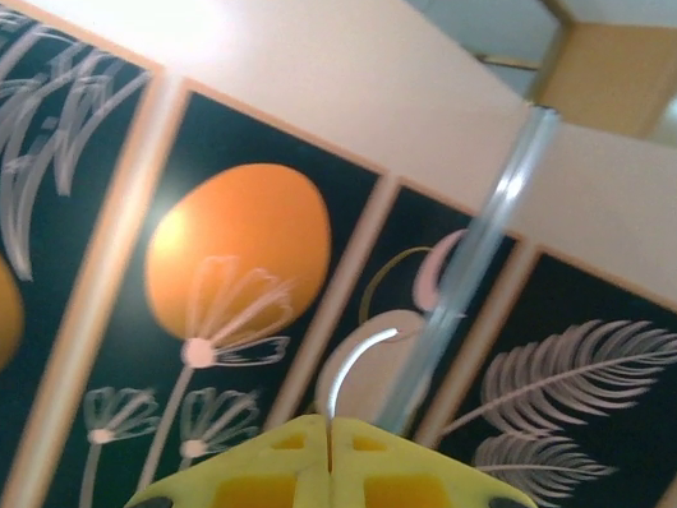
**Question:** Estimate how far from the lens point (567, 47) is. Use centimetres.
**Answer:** approximately 300.9 cm

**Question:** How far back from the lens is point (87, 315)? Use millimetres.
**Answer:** approximately 554 mm

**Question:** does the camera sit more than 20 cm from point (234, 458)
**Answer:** no

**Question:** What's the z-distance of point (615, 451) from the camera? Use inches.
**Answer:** approximately 28.2 in

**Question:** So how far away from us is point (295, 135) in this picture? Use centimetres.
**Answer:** approximately 61.8 cm

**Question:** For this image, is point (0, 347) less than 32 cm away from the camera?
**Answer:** no

